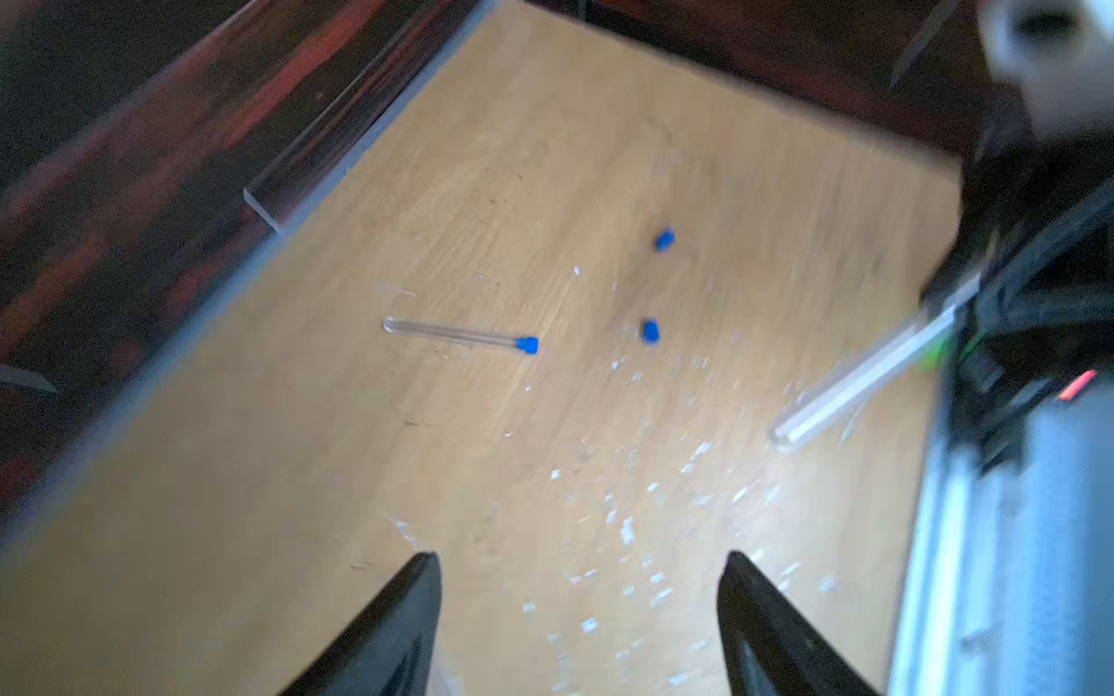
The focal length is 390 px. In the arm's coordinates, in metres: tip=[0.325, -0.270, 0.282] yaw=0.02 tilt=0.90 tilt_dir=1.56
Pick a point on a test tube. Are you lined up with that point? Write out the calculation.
Test tube: pixel (423, 329)
Spot straight below the gripper: (558, 551)
Error right in the image ≈ -0.142 m
Error up in the image ≈ 0.197 m
Image right, in the arm's axes = (cos(yaw), sin(yaw)) = (cos(0.02), sin(0.02)) = (1.000, 0.020)
Image up, in the arm's axes = (-sin(yaw), cos(yaw)) = (-0.020, 1.000)
Move = error right · image right + error up · image up = -0.142 · (1.000, 0.020) + 0.197 · (-0.020, 1.000) = (-0.146, 0.194) m
New position = tip + move = (0.325, -0.270) + (-0.146, 0.194) = (0.179, -0.076) m
Distance to move = √((-0.146)² + 0.194²) = 0.243 m
Lined up (within 0.02 m)? 0.243 ≥ 0.02, so no
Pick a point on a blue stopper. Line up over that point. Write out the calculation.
Blue stopper: pixel (651, 337)
Spot straight below the gripper: (558, 551)
Error right in the image ≈ 0.097 m
Error up in the image ≈ 0.191 m
Image right, in the arm's axes = (cos(yaw), sin(yaw)) = (cos(0.02), sin(0.02)) = (1.000, 0.020)
Image up, in the arm's axes = (-sin(yaw), cos(yaw)) = (-0.020, 1.000)
Move = error right · image right + error up · image up = 0.097 · (1.000, 0.020) + 0.191 · (-0.020, 1.000) = (0.093, 0.193) m
New position = tip + move = (0.325, -0.270) + (0.093, 0.193) = (0.418, -0.077) m
Distance to move = √(0.093² + 0.193²) = 0.214 m
Lined up before moving (within 0.02 m)? 0.214 ≥ 0.02, so no
